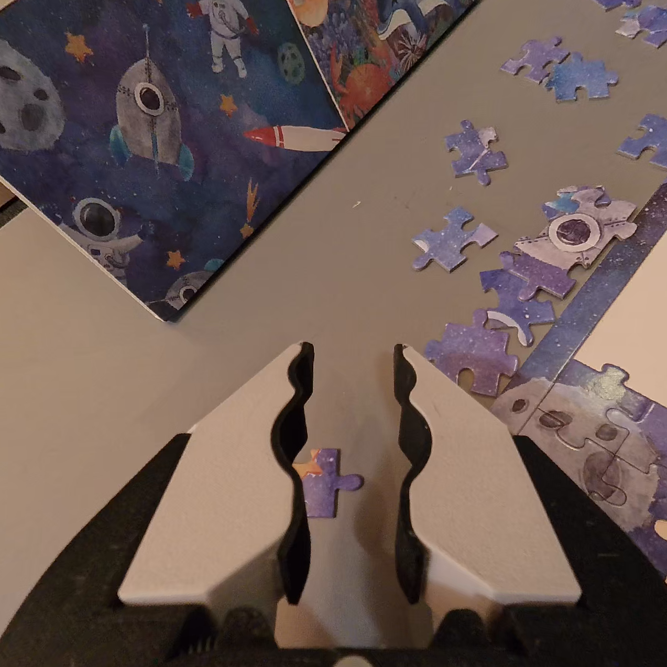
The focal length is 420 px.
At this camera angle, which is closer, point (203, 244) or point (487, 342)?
point (487, 342)

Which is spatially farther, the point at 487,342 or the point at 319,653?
the point at 487,342

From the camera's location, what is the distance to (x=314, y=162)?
9.97 inches

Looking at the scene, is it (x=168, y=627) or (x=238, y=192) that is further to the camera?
(x=238, y=192)

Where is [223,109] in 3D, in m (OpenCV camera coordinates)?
(-0.049, -0.100, 0.217)

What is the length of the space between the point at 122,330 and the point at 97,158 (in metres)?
0.078

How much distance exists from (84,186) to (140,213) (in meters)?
0.022

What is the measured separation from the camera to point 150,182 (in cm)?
20.2

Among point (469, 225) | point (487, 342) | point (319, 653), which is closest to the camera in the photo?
point (319, 653)

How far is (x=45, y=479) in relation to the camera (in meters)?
0.188

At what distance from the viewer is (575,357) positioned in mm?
168

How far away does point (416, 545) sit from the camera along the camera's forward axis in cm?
6.6

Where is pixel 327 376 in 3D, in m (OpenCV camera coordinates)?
(-0.002, 0.021, 0.187)

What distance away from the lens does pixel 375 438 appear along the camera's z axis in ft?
0.548

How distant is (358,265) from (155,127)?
0.104 meters

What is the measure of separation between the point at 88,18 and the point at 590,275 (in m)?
0.222

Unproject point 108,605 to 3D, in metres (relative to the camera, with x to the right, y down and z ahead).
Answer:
(-0.033, 0.040, 0.059)

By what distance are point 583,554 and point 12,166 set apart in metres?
0.212

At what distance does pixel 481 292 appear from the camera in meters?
0.194

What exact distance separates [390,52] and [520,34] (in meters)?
0.087

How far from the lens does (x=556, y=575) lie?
0.059 meters

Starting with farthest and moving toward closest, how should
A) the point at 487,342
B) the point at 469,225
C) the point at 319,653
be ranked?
1. the point at 469,225
2. the point at 487,342
3. the point at 319,653

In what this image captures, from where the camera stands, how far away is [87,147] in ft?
0.607
